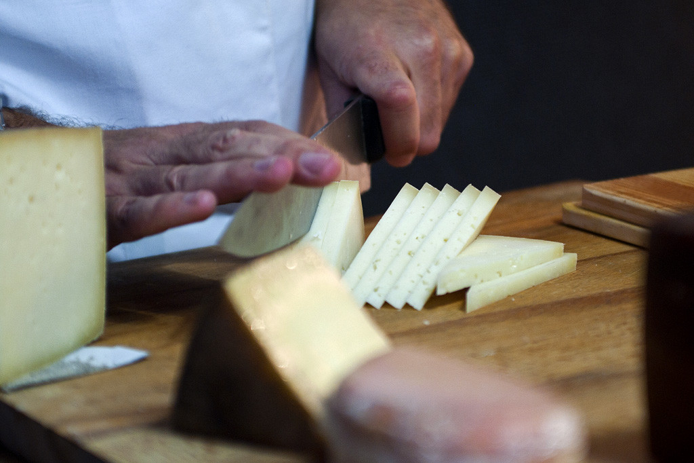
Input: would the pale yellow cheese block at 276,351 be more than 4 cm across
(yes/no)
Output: yes
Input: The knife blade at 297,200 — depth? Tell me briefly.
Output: Maybe 67.9 cm.
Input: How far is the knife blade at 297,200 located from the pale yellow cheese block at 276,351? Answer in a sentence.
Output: That's roughly 20.9 cm.
